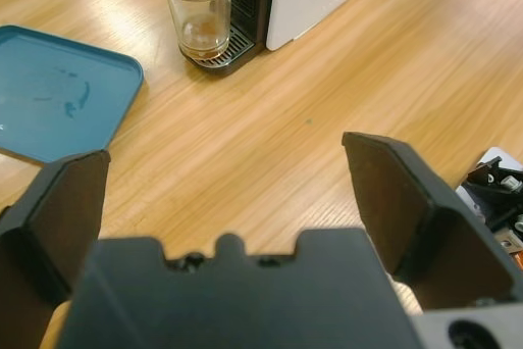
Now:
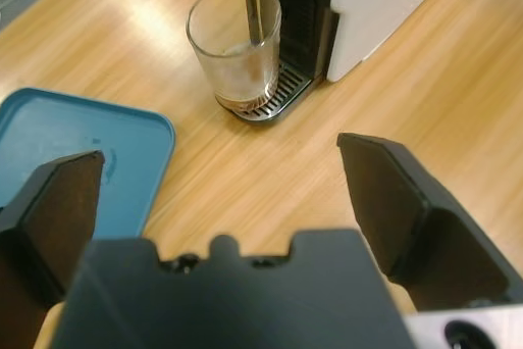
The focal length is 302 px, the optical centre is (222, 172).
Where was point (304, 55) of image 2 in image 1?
[248, 22]
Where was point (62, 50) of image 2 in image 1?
[47, 1]
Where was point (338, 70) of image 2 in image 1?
[275, 41]
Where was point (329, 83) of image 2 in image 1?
[268, 51]
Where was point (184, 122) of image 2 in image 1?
[151, 67]
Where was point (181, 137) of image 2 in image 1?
[148, 78]
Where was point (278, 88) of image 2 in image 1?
[229, 46]
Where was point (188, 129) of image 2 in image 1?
[154, 72]
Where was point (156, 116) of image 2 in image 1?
[128, 60]
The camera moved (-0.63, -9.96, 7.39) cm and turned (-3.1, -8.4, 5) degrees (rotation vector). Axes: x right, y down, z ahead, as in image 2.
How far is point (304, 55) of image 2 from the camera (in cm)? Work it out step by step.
In image 1: (248, 22)
Lens distortion: small
Corrected for the turn = (248, 22) rotated by (3.1, 8.4, -5) degrees = (280, -6)
Shift in y = -6 − 55 = -61 px
Pixels from centre = -6 − 172 = -178 px
Depth = (focal length × move down − pixels from centre × move ahead) ÷ shift = (302 × (-9.96) − (-178) × 7.39) ÷ (-61) = (-3007.92 − (-1315.42)) ÷ (-61) = -1692.5 ÷ (-61) = 27.7 cm
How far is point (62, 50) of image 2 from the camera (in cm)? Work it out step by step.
In image 1: (47, 1)
Lens distortion: small
Corrected for the turn = (47, 1) rotated by (3.1, 8.4, -5) degrees = (84, 6)
Shift in y = 6 − 50 = -44 px
Pixels from centre = 6 − 172 = -166 px
Depth = (focal length × move down − pixels from centre × move ahead) ÷ shift = (302 × (-9.96) − (-166) × 7.39) ÷ (-44) = (-3007.92 − (-1226.74)) ÷ (-44) = -1781.18 ÷ (-44) = 40.5 cm
